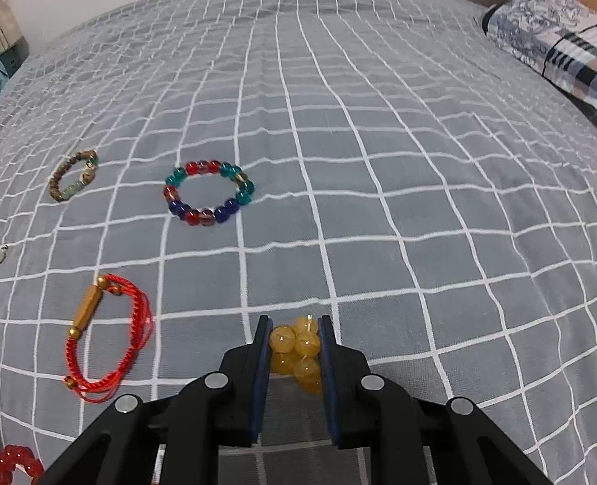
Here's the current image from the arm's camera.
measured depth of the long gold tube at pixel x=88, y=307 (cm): 14
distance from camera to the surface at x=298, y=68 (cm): 34
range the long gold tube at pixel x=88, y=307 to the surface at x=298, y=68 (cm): 35
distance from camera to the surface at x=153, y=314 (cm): 14
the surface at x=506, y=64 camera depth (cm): 44
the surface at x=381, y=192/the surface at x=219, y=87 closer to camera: surface at x=381, y=192
